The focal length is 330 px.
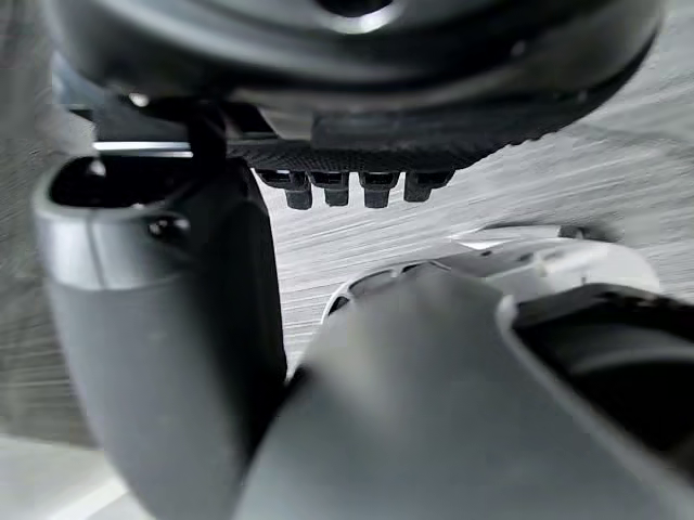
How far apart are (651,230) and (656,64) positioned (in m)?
0.245

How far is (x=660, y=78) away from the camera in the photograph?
0.470 metres

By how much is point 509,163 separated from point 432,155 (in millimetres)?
579

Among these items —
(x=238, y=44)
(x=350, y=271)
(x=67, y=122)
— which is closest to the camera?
(x=238, y=44)

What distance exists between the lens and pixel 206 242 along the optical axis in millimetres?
46

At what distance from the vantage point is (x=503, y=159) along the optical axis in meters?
0.564

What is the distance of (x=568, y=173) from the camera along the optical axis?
1.738ft

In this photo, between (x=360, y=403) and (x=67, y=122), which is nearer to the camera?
(x=360, y=403)

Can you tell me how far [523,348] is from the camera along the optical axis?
7.0 centimetres

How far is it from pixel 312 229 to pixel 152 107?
68.3cm

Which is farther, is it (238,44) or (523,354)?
(523,354)

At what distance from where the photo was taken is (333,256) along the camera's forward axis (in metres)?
0.708

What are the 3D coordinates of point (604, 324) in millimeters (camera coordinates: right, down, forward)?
(60, 15, 78)

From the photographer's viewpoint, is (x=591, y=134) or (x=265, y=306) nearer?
(x=265, y=306)

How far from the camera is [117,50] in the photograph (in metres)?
0.037

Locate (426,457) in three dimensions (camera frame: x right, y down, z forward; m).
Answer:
(0.011, 0.031, 0.051)

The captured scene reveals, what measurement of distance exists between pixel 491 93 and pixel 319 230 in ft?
2.238

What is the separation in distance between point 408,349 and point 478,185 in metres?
0.575

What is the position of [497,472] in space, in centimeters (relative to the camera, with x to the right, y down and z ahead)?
(2.1, 3.1, 4.8)

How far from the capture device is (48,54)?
1.055m

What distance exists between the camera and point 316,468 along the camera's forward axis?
0.052 metres

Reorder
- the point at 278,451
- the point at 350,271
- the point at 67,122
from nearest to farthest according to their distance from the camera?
the point at 278,451 → the point at 350,271 → the point at 67,122

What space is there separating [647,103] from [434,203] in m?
0.344
